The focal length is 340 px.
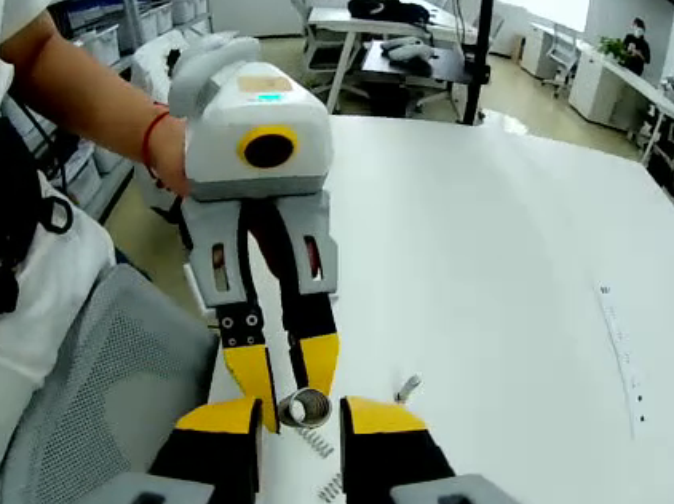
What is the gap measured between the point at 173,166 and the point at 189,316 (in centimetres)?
20.8

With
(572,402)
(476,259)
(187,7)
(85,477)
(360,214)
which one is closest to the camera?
(85,477)

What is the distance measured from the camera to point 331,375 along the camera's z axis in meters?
0.160

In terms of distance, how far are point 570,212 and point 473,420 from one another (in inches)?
18.66

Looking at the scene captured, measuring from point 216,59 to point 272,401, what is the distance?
0.167 meters

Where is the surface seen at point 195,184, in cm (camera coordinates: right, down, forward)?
(-7.0, -3.4, 15.6)

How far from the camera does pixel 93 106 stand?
0.206m

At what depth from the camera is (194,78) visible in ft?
0.432

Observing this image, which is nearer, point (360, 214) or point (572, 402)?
point (572, 402)

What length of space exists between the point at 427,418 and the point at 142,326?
1.038 feet

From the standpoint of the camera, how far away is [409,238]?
0.492 meters

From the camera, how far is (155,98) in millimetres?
779

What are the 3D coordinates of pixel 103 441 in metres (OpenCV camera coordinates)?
(-0.220, 0.188, 0.229)

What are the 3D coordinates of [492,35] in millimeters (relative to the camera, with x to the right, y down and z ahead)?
(1107, -1448, 1772)

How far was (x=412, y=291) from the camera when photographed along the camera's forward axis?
1.419ft

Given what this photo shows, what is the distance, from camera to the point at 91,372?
0.238 meters

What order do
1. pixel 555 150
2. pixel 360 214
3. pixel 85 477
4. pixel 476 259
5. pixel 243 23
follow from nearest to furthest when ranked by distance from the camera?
pixel 85 477
pixel 476 259
pixel 360 214
pixel 555 150
pixel 243 23

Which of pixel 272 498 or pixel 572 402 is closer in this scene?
pixel 272 498

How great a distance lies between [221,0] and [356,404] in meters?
4.920

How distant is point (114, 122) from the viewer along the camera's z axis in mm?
212

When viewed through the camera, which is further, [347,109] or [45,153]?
[347,109]

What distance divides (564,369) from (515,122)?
2788 mm

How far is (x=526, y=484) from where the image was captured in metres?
0.265
